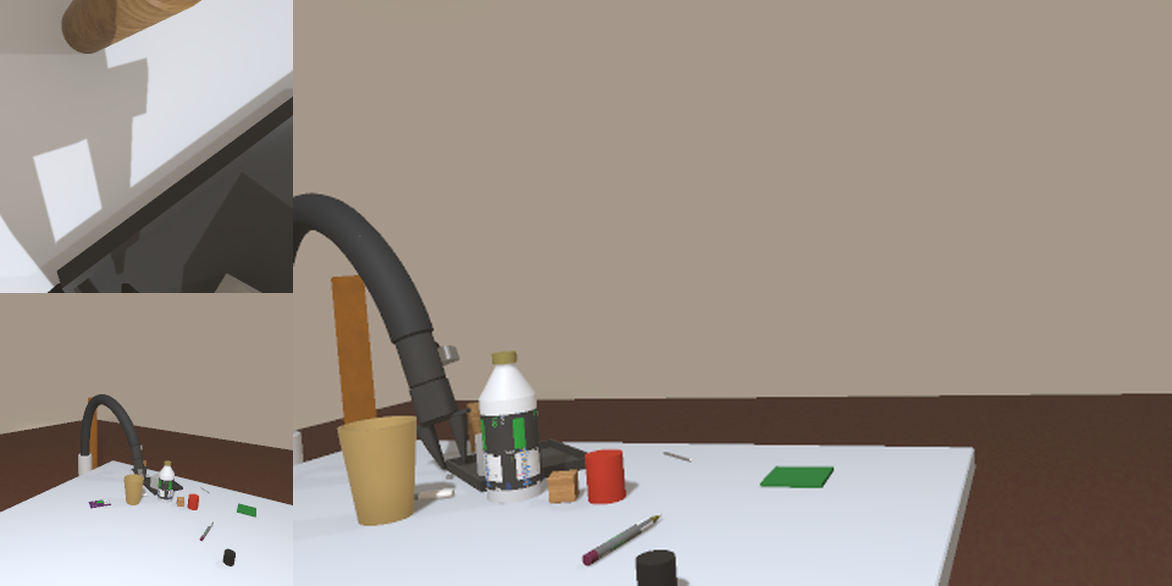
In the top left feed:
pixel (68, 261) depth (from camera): 15.1cm
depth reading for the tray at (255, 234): 19.2cm
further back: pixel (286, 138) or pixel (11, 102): Pixel (286, 138)
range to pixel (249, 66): 17.6cm
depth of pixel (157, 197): 16.5cm
